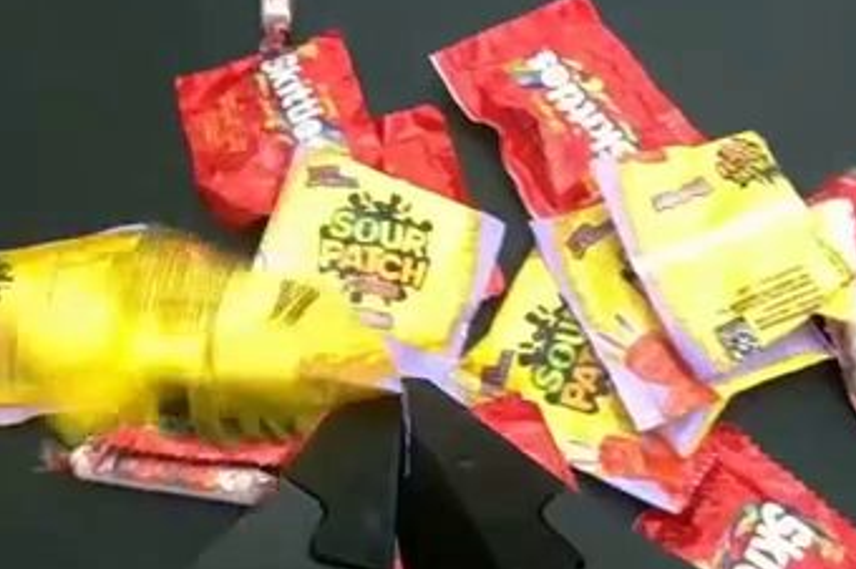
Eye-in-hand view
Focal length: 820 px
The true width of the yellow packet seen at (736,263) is 6.0 cm.
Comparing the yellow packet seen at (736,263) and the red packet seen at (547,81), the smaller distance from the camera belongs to the yellow packet.
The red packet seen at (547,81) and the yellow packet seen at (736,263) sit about 9.8 cm from each other.
